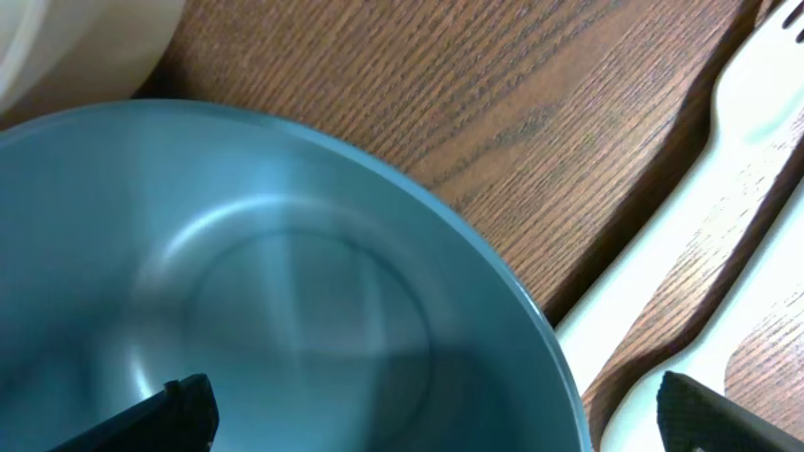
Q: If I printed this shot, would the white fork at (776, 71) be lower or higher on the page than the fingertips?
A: Higher
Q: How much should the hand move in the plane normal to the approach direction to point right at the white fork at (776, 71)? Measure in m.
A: Right: 0.099 m / up: 0.064 m
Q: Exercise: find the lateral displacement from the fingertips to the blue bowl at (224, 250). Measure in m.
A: Left: 0.070 m
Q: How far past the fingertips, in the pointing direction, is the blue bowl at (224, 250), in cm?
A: 6.4 cm
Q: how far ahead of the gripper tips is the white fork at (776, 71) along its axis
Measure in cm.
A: 5.9 cm
